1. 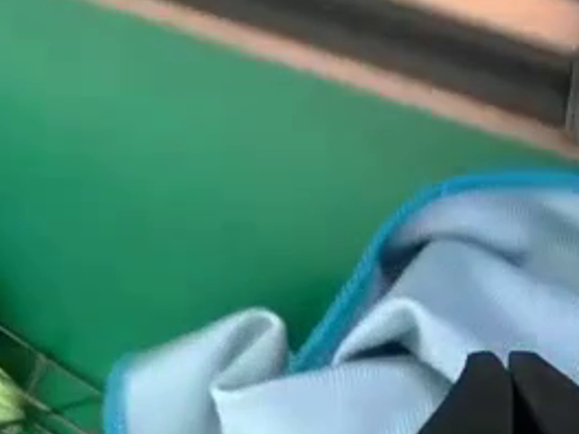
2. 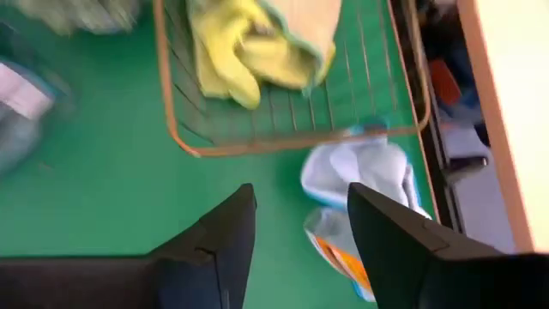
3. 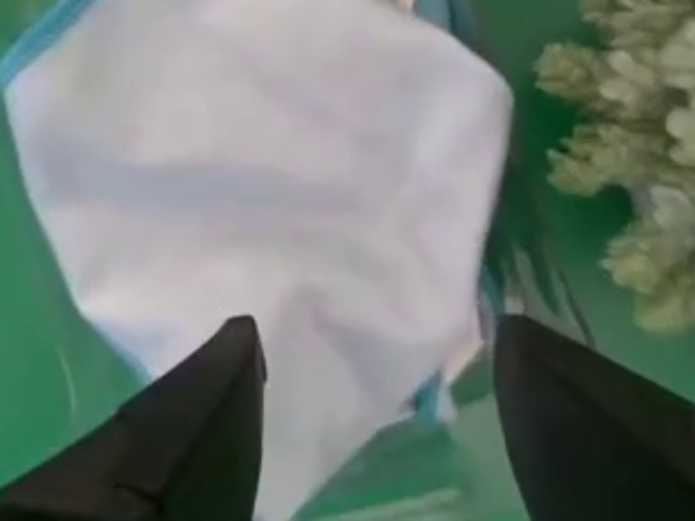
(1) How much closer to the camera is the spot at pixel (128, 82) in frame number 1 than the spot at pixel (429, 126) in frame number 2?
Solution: 14.0cm
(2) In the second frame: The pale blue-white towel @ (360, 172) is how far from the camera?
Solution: 26.5cm
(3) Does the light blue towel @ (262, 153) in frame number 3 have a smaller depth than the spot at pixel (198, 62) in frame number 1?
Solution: yes
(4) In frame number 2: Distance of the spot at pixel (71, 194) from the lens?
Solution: 27.5cm
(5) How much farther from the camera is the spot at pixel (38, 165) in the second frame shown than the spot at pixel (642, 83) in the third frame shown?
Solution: 8.3cm
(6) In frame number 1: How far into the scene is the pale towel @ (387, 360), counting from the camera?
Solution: 16.6cm
